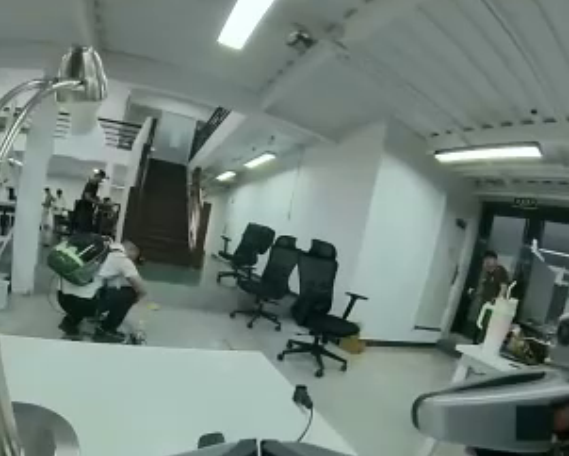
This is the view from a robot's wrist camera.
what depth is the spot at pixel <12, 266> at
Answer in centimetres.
224.5

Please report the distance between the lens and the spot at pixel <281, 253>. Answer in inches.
141.8

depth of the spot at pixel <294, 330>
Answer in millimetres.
3266

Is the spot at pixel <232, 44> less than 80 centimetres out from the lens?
nope

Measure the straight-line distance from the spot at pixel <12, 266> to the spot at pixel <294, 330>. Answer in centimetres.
332.4

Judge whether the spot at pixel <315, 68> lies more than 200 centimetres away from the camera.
yep

